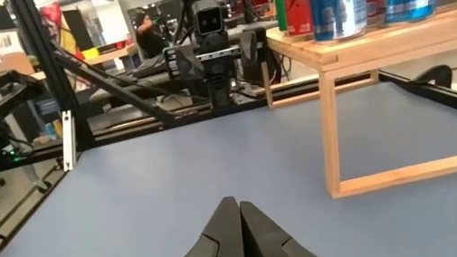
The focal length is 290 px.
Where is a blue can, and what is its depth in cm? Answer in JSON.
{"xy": [339, 14], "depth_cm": 29.0}
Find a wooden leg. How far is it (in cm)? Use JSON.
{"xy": [326, 82], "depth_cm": 28.3}
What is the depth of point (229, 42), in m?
0.538
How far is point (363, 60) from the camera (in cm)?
27.6
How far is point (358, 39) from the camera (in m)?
0.290
